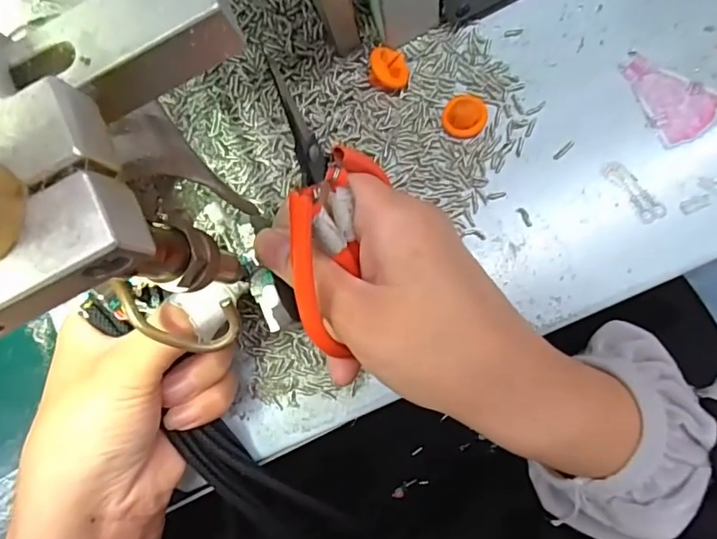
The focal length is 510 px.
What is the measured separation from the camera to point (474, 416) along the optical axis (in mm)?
170

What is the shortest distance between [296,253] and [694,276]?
0.425m

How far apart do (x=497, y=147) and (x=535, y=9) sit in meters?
0.067

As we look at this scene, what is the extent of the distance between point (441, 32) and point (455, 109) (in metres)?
0.042

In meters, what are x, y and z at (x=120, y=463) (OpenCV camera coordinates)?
(-0.083, 0.068, 0.180)

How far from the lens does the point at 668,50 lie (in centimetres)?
22.7

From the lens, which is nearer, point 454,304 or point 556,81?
point 454,304

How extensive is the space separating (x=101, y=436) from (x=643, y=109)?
0.254 m

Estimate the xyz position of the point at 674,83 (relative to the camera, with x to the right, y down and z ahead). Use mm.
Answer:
(139, -82, 227)

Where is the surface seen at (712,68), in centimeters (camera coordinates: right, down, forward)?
(15.4, -8.8, 22.4)

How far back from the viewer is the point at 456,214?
235 millimetres

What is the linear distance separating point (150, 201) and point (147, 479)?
4.11 inches

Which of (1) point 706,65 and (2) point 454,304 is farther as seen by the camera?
(1) point 706,65

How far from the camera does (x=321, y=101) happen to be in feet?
0.806

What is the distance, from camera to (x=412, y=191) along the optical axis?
0.239 meters

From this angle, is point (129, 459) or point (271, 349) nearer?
point (129, 459)

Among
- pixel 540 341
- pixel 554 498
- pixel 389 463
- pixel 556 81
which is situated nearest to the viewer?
pixel 540 341

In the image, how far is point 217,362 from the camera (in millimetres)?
208

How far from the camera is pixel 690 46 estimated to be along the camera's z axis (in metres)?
0.226

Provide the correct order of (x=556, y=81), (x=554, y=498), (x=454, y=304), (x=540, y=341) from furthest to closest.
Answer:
(x=556, y=81) → (x=554, y=498) → (x=540, y=341) → (x=454, y=304)

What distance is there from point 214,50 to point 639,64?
20.6 cm

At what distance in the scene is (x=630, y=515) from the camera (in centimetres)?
17.9

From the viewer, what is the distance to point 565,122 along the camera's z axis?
9.13 inches
